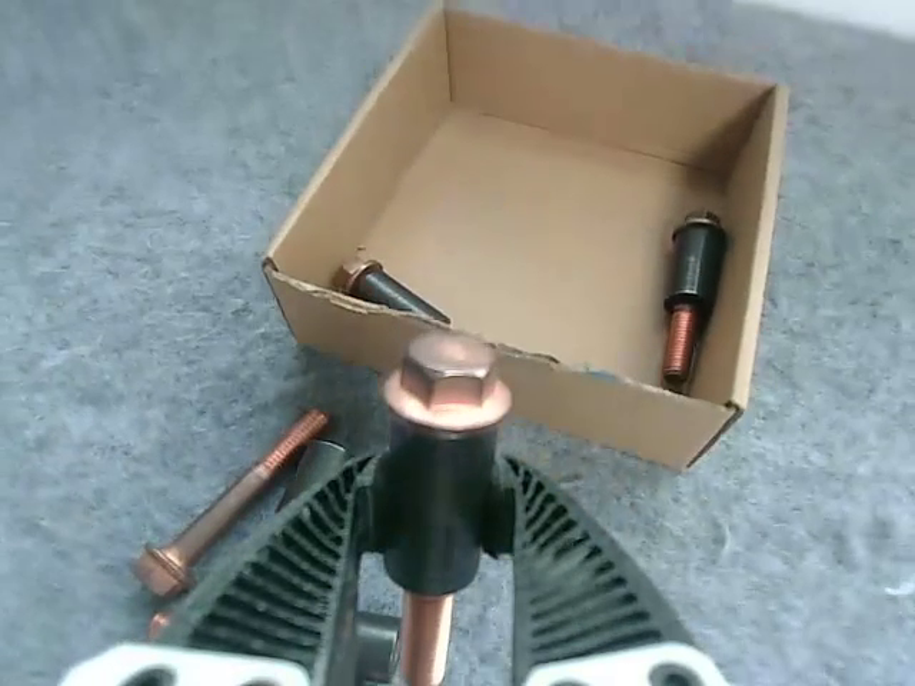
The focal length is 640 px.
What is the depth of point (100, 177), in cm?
29.1
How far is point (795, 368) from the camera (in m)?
0.247
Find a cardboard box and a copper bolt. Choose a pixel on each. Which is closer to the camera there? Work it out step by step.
Cardboard box: at (519, 167), depth: about 29.6 cm
Copper bolt: at (423, 632), depth: about 12.1 cm
Comparison: 12.1 < 29.6
Closer: copper bolt
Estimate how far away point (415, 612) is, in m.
0.119
